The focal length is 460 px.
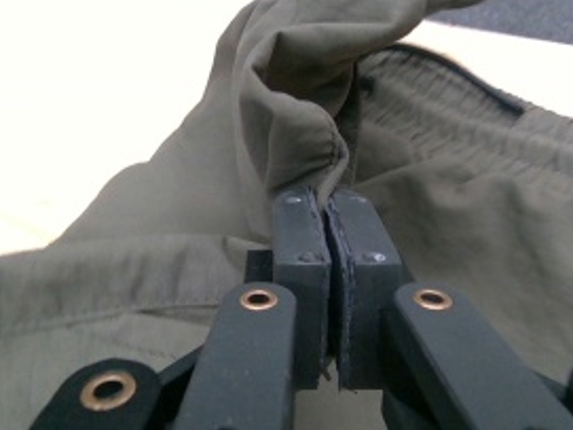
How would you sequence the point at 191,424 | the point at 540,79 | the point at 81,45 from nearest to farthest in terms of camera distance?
the point at 191,424 → the point at 540,79 → the point at 81,45

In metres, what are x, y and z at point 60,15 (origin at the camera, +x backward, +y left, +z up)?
(-0.326, 0.165, 0.145)

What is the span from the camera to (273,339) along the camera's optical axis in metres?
0.063

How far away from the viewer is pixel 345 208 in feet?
0.330

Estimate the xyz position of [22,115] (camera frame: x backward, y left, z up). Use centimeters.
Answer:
(-27.5, 16.1, 6.1)

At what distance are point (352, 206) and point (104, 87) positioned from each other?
9.02 inches

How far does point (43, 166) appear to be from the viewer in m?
0.251

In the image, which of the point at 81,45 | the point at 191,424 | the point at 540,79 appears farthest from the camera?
the point at 81,45

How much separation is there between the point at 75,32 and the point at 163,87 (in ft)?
0.326

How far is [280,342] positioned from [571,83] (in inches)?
9.64

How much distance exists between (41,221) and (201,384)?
0.692 ft

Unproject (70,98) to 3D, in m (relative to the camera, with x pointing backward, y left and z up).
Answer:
(-0.277, 0.132, 0.071)

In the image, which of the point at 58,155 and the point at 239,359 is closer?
the point at 239,359

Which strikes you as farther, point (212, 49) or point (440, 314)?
point (212, 49)

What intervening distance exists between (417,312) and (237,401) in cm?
3.1

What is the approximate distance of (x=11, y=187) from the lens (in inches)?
9.67

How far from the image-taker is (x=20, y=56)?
0.306m

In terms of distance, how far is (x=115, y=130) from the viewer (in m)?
0.257

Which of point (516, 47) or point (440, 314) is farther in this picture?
point (516, 47)

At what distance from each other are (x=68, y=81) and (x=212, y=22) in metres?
0.099

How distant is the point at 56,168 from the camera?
24.8 cm

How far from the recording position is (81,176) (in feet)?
0.796

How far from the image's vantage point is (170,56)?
0.284m
